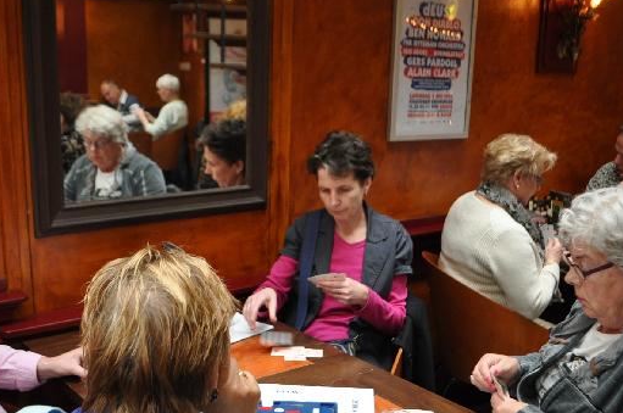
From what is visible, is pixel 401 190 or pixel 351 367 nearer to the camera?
pixel 351 367

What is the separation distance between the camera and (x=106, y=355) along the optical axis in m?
1.11

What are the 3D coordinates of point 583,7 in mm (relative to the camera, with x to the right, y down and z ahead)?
(1670, -1217, 4697)

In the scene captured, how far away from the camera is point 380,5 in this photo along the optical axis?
363 cm

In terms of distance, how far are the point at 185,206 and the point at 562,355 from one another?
161 cm

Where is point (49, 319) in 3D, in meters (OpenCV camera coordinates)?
(-0.95, 0.41, 2.65)

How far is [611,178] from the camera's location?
14.5 ft

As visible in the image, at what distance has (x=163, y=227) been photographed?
9.77 ft

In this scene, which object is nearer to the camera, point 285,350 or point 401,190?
point 285,350

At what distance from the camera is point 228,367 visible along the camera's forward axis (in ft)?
4.17

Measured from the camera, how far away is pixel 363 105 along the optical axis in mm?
3649

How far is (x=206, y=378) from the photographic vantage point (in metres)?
1.16

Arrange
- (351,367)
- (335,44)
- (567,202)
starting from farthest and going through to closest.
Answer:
(567,202)
(335,44)
(351,367)

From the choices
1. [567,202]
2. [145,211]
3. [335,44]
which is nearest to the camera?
[145,211]

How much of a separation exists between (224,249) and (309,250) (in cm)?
45

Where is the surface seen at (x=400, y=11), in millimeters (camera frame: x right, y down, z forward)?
(432, -946, 3696)

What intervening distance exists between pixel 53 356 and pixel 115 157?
942 mm

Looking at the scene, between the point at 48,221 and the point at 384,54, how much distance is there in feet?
6.06

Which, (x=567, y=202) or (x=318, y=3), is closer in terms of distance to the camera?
(x=318, y=3)

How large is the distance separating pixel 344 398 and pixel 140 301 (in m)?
1.10

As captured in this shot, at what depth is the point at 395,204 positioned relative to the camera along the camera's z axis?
3.93m

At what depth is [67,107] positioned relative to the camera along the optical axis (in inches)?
111

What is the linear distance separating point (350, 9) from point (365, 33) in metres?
0.15
